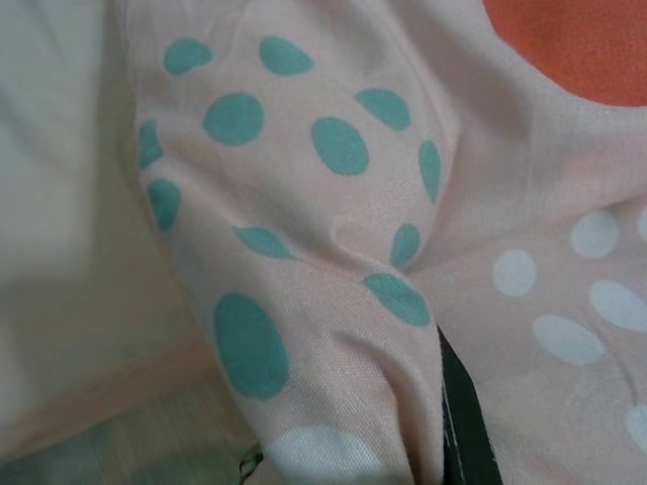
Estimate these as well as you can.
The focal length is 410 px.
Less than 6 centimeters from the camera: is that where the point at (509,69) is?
no
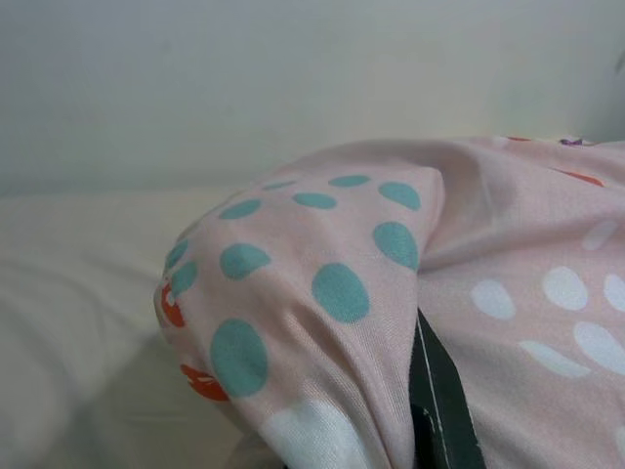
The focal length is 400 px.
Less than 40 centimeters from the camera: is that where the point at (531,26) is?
no
